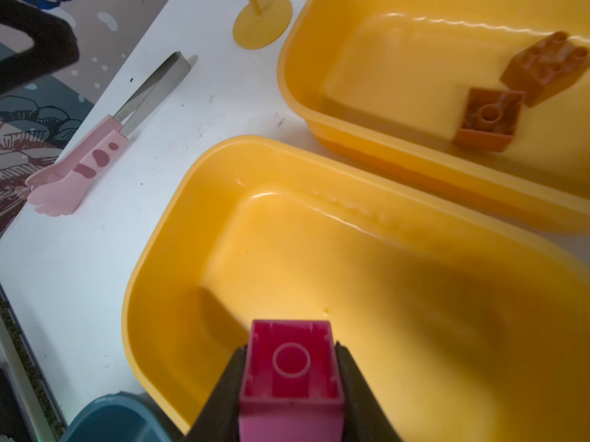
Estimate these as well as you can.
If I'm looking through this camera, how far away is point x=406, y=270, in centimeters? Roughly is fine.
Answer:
Approx. 18 centimeters
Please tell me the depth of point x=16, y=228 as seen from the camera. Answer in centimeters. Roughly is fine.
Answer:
Approx. 33 centimeters
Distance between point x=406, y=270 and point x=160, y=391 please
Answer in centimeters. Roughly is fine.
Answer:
Approx. 17 centimeters
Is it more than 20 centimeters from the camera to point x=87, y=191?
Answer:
Yes
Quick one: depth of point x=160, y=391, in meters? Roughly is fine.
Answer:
Approx. 0.14 meters
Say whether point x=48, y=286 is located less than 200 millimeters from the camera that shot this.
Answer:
No
